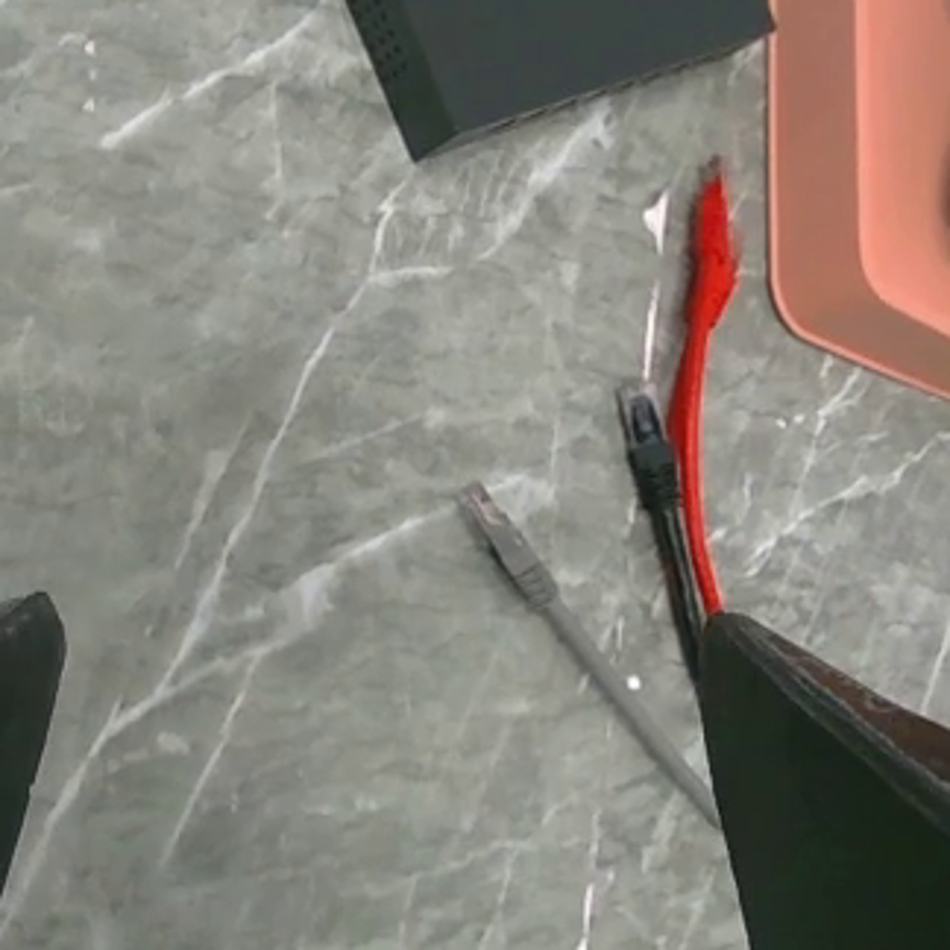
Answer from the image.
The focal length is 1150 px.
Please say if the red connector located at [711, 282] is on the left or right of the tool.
right
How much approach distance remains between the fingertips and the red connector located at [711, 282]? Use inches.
8.9
